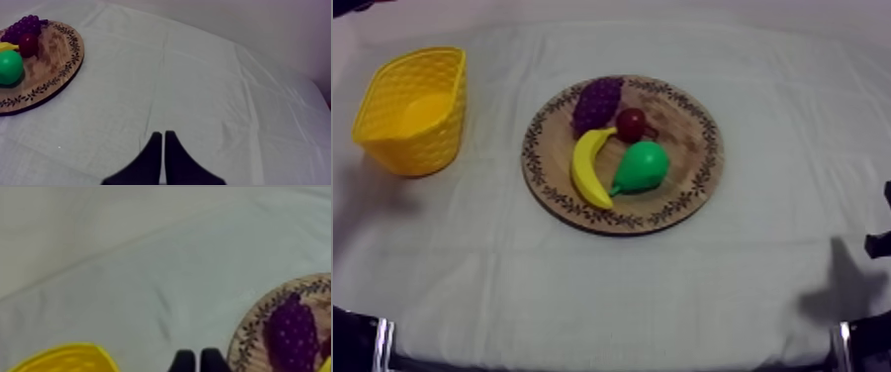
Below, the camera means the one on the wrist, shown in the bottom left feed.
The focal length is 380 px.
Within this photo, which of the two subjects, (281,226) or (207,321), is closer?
(207,321)

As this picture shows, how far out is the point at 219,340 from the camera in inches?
21.06

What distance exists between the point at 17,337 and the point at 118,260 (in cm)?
22.2

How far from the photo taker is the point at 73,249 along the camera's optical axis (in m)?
0.648

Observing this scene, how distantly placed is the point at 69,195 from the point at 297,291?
15.28 inches

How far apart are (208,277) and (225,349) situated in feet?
0.442

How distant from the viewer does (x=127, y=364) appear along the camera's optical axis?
1.744 ft

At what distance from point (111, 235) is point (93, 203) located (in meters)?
0.079

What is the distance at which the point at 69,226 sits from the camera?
613 mm

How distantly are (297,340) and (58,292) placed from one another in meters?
0.399

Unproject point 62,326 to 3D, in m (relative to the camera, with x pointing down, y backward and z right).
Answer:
(0.075, -0.589, -0.166)

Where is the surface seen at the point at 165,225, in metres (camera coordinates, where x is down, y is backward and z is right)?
(-0.101, -0.695, 0.000)

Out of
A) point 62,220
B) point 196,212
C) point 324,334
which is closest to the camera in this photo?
point 324,334

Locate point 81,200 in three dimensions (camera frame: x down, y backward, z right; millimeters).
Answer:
(-128, -593, -136)

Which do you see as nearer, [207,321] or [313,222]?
[207,321]

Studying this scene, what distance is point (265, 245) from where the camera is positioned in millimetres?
635

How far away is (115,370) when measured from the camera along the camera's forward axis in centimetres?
40.4

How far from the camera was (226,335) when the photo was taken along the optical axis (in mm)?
538

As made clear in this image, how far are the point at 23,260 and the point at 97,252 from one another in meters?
0.135

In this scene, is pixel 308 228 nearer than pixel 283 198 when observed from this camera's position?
Yes

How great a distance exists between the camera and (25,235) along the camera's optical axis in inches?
23.15

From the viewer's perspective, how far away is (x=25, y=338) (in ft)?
1.914

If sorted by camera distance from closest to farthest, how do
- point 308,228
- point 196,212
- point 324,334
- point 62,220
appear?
point 324,334
point 62,220
point 308,228
point 196,212
